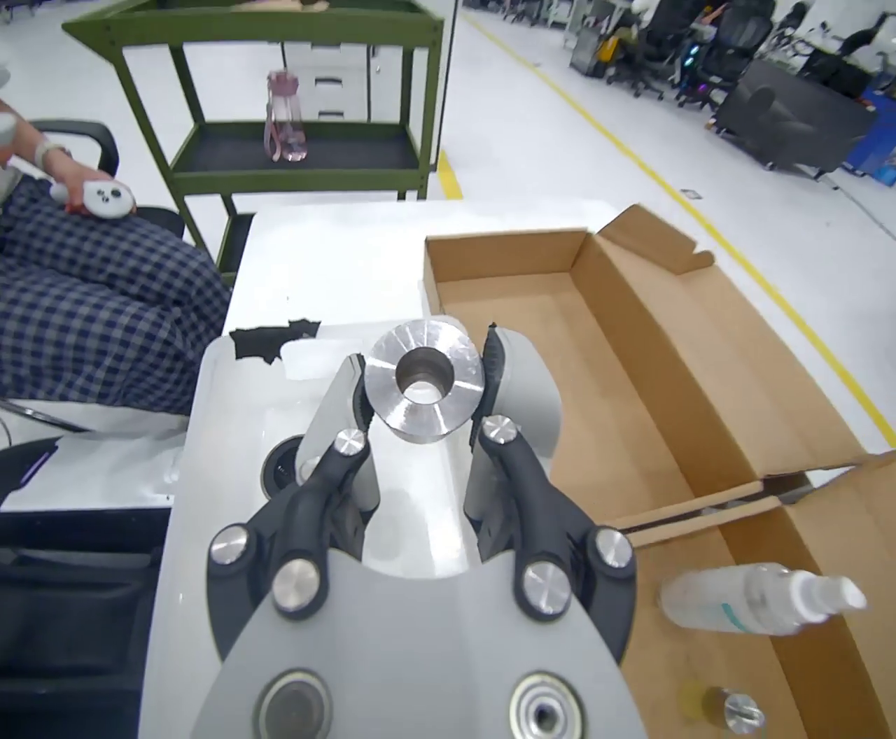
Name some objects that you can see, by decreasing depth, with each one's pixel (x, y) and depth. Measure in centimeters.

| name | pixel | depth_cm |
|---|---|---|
| black office chair | [646, 61] | 304.2 |
| black office chair | [720, 64] | 290.7 |
| pink water bottle | [285, 138] | 94.0 |
| green utility cart | [225, 159] | 90.2 |
| black office chair | [171, 220] | 66.4 |
| cardboard box | [679, 399] | 30.6 |

